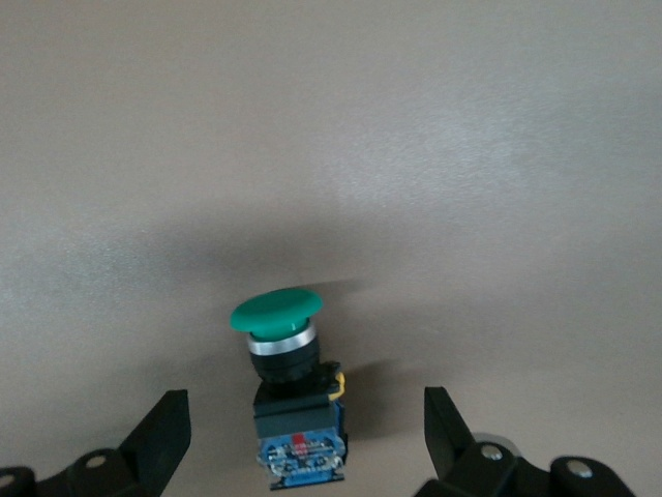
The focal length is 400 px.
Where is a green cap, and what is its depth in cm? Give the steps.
Pixel: (276, 315)
Opposite edges: (233, 327), (322, 303)
Size in pixels = √((322 − 233)² + (327 − 303)²) = 92 px
Real size ≈ 3.8 cm
Depth = focal length × real size / size in pixels = 400 × 3.8 / 92 = 16.5 cm
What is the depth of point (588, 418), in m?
0.186
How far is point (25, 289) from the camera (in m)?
0.193
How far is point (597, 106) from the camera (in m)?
0.171
